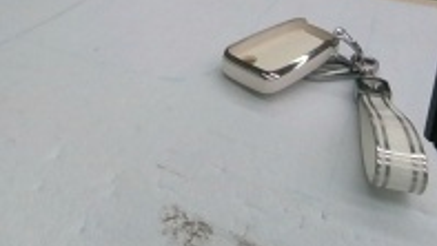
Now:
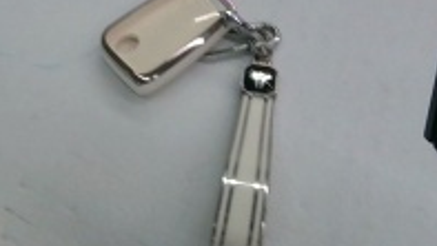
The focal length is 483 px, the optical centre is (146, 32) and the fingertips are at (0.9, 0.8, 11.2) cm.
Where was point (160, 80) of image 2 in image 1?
[283, 82]
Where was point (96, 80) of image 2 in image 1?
[220, 88]
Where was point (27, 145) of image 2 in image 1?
[167, 126]
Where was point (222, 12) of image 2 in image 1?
[328, 37]
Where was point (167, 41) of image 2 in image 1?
[283, 55]
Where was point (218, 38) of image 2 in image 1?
[325, 59]
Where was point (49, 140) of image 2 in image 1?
[187, 123]
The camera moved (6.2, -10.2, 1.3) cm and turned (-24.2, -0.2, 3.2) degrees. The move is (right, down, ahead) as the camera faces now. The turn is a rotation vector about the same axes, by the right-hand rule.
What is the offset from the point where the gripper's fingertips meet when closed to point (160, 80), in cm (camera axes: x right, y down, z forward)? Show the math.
Same point in image 1: (283, 82)
Lens distortion: small
Without the rotation = (283, 82) rotated by (24.2, 0.2, -3.2) degrees = (289, -136)
Disparity in y = -136 - 80 = -216 px
Pixels from centre = -136 - 32 = -168 px
Depth = (focal length * move down - pixels from centre * move ahead) / disparity = (483 * (-10.2) - (-168) * 1.3) / (-216) = (-4926.6 - (-218.4)) / (-216) = -4708.2 / (-216) = 21.8 cm
Right of the camera = (x - centre x) * depth / focal length = (160 - 146) * 21.8 / 483 = 0.6 cm
Down from the camera = (y - centre y) * depth / focal length = (80 - 32) * 21.8 / 483 = 2.2 cm
Offset = (right, down, depth) - fingertips = (0.6, 2.2, 21.8) - (0.9, 0.8, 11.2) = (-0.3, 1.4, 10.6) cm
If I closed now, would that point be between the fingertips? no
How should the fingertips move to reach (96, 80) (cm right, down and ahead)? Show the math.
Same point in image 1: (220, 88)
Lens distortion: small
Without the rotation = (220, 88) rotated by (24.2, 0.2, -3.2) degrees = (222, -126)
Disparity in y = -126 - 80 = -206 px
Pixels from centre = -126 - 32 = -158 px
Depth = (focal length * move down - pixels from centre * move ahead) / disparity = (483 * (-10.2) - (-158) * 1.3) / (-206) = (-4926.6 - (-205.4)) / (-206) = -4721.2 / (-206) = 22.9 cm
Right of the camera = (x - centre x) * depth / focal length = (96 - 146) * 22.9 / 483 = -2.4 cm
Down from the camera = (y - centre y) * depth / focal length = (80 - 32) * 22.9 / 483 = 2.3 cm
Offset = (right, down, depth) - fingertips = (-2.4, 2.3, 22.9) - (0.9, 0.8, 11.2) = (-3.3, 1.5, 11.7) cm
If I closed now, would that point be between the fingertips? no
